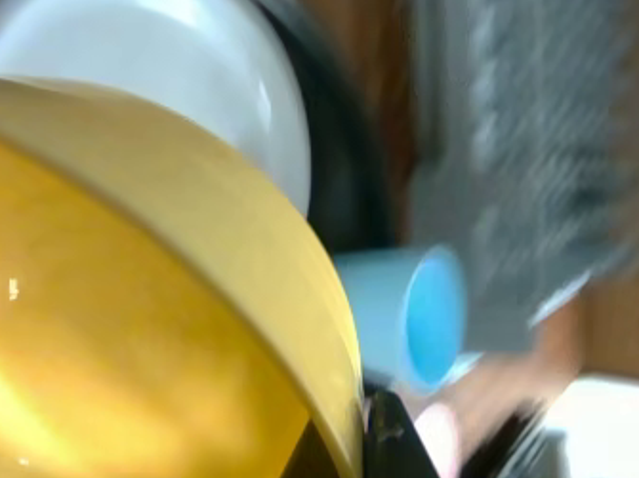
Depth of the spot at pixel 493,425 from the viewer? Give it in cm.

60.1 centimeters or so.

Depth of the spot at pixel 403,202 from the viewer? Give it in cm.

44.4 centimeters or so.

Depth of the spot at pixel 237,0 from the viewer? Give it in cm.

28.1 centimeters or so.

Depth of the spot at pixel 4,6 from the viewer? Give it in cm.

20.5 centimeters or so.

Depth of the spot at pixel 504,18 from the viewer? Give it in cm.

44.6 centimeters or so.

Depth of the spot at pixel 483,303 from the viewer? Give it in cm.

46.7 centimeters or so.

